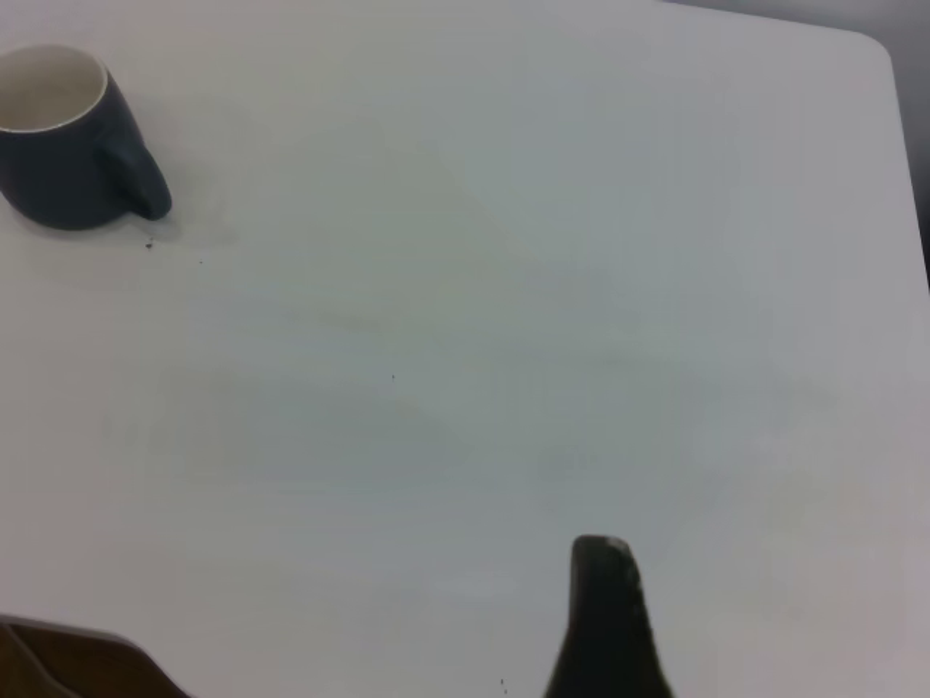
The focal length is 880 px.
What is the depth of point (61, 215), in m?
0.563
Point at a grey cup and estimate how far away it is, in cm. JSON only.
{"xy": [66, 138], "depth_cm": 51.4}
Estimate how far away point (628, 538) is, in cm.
49.3
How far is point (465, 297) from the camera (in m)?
0.572
